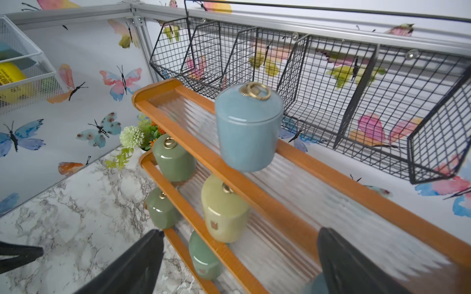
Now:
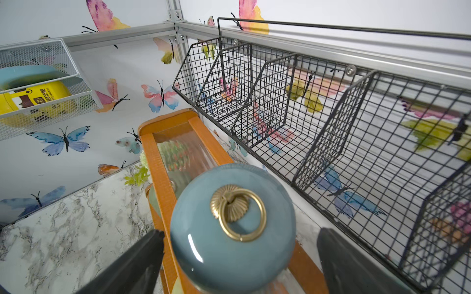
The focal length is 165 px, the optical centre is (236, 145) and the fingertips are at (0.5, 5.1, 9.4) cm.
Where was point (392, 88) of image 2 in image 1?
[319, 45]
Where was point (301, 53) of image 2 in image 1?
[261, 26]
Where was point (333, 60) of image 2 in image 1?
[283, 29]
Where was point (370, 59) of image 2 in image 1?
[305, 27]
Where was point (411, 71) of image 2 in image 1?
[327, 33]
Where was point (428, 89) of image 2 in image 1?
[336, 43]
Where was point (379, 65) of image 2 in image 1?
[310, 31]
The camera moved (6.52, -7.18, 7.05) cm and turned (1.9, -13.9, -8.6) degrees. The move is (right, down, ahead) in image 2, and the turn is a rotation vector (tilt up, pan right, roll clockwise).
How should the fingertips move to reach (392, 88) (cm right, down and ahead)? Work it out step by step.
In image 1: (319, 45)
Lens distortion: small, but non-square pixels can throw off triangulation
Estimated depth ≈ 19.6 cm
Right of the camera ≈ 18.6 cm
Down from the camera ≈ -6.4 cm
From the fingertips = (right, down, depth) - fingertips = (18.6, -6.4, 19.6) - (0.5, 5.1, 9.4) = (18.1, -11.5, 10.2) cm
Between the fingers? no
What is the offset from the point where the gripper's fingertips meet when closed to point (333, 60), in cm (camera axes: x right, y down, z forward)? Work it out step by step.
In image 1: (283, 29)
Lens distortion: small, but non-square pixels can throw off triangulation
Estimated depth ≈ 22.8 cm
Right of the camera ≈ 13.3 cm
Down from the camera ≈ -11.1 cm
From the fingertips = (right, down, depth) - fingertips = (13.3, -11.1, 22.8) - (0.5, 5.1, 9.4) = (12.8, -16.2, 13.4) cm
Between the fingers? no
